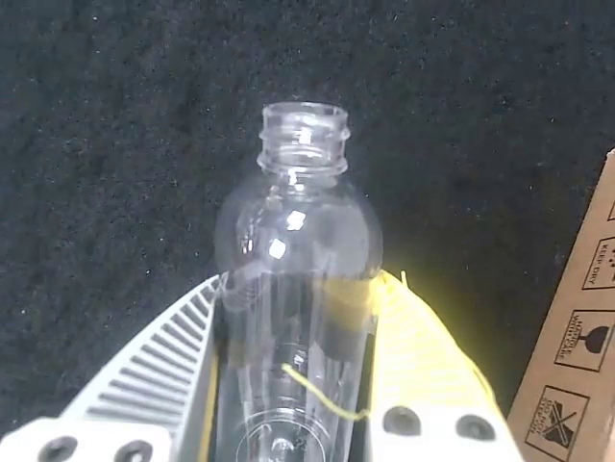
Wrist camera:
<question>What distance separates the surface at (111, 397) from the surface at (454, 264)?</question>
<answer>around 0.145m</answer>
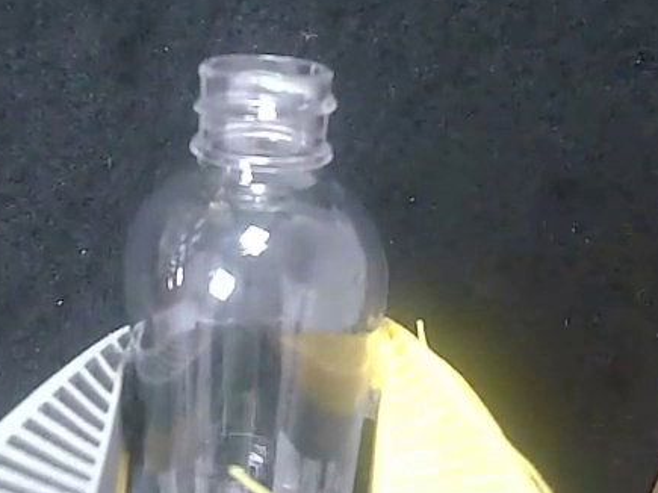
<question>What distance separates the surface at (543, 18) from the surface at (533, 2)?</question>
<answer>around 0.006m</answer>
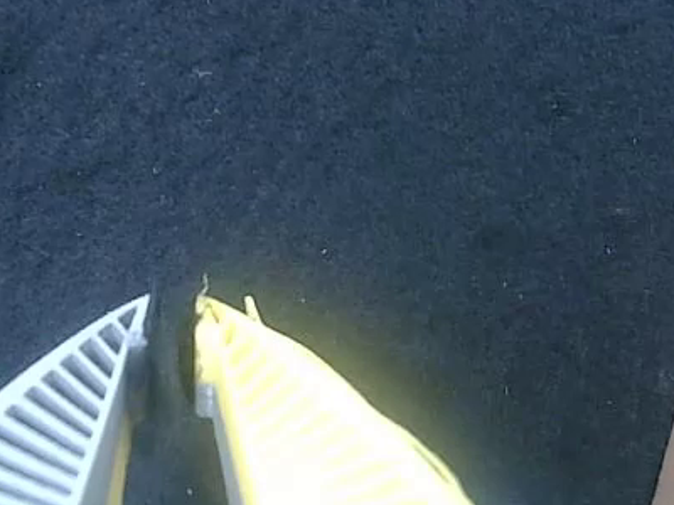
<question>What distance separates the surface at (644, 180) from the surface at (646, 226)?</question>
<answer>around 0.013m</answer>
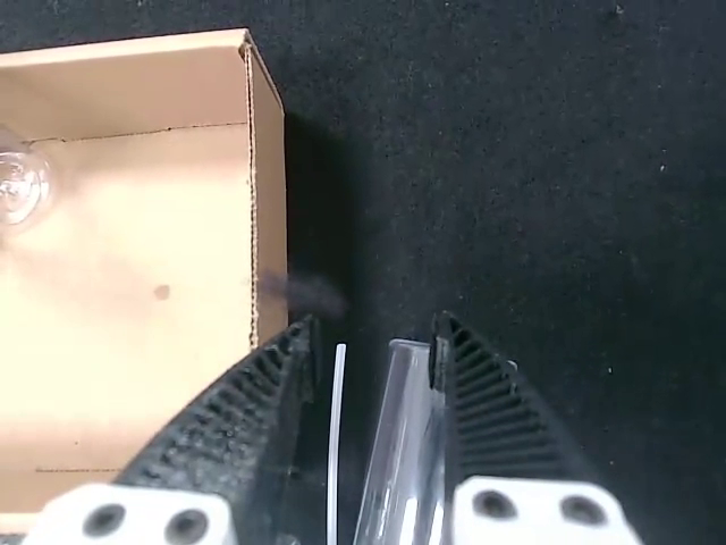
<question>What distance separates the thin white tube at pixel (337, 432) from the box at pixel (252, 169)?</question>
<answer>around 0.098m</answer>
